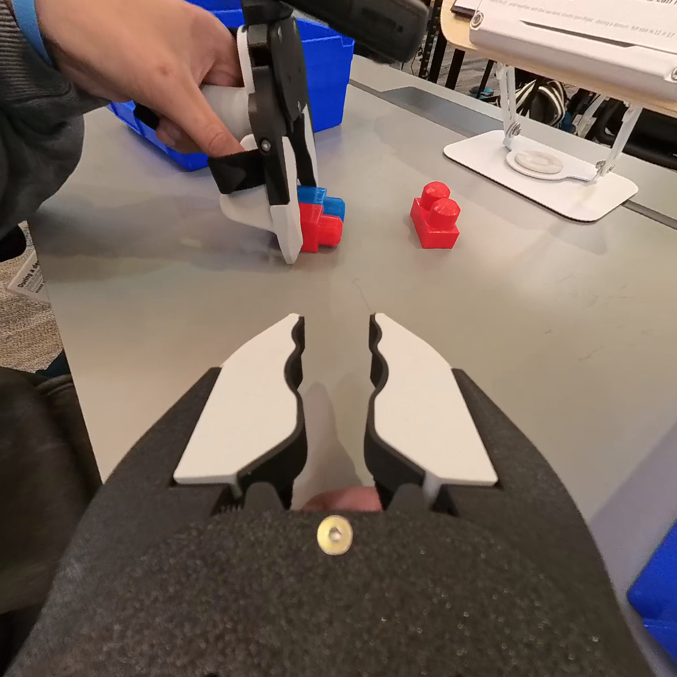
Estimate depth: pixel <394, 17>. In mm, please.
Pixel <394, 17> sits about 152 mm away.
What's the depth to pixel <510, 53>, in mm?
About 292 mm.
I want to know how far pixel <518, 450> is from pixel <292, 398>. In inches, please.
I'd say 2.3 in.
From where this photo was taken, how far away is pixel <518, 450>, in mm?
I'd estimate 68 mm.
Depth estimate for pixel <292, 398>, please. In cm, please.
About 8.2 cm from the camera.
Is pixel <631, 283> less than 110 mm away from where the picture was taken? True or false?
false
